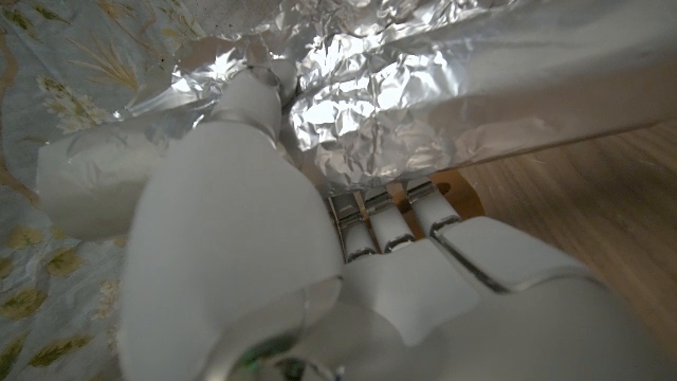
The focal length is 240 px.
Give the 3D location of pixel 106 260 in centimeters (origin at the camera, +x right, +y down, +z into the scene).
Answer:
(-31.8, 8.3, 32.9)

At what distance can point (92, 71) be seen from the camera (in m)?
0.40

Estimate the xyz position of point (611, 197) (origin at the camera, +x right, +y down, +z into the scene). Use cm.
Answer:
(17.5, 0.1, 14.8)

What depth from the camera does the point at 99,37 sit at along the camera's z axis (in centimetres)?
43.5

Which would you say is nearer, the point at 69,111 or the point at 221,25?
the point at 69,111

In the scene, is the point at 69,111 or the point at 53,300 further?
the point at 69,111

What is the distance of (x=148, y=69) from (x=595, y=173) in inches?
27.77

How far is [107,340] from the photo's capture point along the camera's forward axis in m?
0.31

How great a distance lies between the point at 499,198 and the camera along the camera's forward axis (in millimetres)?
199

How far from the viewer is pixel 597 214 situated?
0.477 feet

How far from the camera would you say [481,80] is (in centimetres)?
8.0

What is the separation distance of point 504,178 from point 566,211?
6.2 centimetres

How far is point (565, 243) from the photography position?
142mm

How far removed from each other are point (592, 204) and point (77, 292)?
521 millimetres

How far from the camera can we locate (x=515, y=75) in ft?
0.26

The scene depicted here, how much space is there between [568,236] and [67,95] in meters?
0.60

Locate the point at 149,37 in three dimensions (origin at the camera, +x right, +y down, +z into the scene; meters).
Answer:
(-0.417, -0.331, 0.535)

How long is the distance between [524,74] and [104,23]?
26.94 inches

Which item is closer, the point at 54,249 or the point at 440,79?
the point at 440,79

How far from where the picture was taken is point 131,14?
0.52 meters

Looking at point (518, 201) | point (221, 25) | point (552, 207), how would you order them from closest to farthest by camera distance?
point (552, 207) < point (518, 201) < point (221, 25)

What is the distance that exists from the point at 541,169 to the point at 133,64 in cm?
67.6

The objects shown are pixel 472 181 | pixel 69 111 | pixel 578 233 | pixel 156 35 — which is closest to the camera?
pixel 578 233
